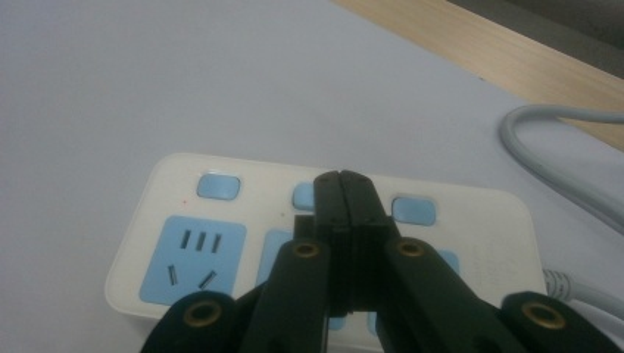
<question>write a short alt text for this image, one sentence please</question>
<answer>a black robot gripper reaches over a white power strip with blue sockets.</answer>
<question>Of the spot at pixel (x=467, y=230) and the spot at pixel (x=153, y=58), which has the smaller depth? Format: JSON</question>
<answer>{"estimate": "spot at pixel (x=467, y=230)"}</answer>
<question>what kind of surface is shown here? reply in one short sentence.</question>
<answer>it's a smooth, pale grey surface with a light wood strip along the far side.</answer>
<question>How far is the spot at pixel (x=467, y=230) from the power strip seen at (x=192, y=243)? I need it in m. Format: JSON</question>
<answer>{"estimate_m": 0.112}</answer>
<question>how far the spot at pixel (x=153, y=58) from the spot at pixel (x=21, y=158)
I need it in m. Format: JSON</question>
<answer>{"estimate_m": 0.097}</answer>
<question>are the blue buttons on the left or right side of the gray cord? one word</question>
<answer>left</answer>
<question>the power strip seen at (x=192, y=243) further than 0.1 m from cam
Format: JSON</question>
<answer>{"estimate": true}</answer>
